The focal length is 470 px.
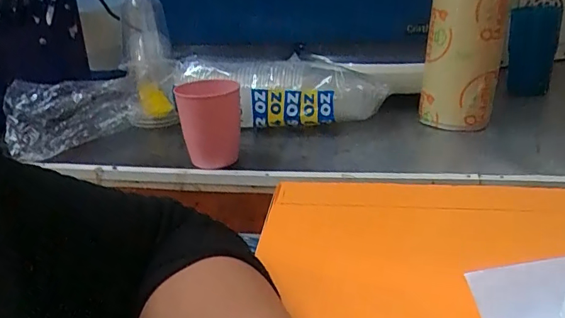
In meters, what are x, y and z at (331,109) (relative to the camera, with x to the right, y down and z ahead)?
(0.066, -0.067, 0.630)

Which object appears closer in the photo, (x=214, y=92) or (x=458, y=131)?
(x=214, y=92)

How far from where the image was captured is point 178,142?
685 mm

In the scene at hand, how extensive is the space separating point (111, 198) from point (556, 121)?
56.1cm

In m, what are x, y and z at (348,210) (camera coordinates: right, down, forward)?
(0.065, 0.051, 0.463)

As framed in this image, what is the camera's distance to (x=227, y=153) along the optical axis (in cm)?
55.2

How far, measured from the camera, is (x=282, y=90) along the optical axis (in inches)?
24.99

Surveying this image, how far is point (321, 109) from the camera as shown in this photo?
63.6 cm

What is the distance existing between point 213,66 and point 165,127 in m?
0.11

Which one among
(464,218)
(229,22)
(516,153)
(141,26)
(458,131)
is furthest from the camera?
(229,22)

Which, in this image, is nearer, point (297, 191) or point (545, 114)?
point (297, 191)

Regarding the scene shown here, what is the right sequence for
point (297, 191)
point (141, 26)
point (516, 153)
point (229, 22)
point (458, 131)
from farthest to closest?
point (229, 22), point (141, 26), point (458, 131), point (516, 153), point (297, 191)

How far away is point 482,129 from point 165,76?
45.4 cm

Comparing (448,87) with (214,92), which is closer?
(214,92)

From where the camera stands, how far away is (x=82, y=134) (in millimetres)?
631

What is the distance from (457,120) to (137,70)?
1.500ft

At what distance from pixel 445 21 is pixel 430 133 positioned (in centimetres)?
14.5

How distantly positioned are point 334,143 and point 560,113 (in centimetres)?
31.9

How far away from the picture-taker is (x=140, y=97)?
0.68 m

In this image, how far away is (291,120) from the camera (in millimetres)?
647

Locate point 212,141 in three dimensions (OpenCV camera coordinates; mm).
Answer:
(-80, -21, 540)

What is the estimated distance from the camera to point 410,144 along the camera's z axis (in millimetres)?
620

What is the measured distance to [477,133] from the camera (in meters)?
0.62
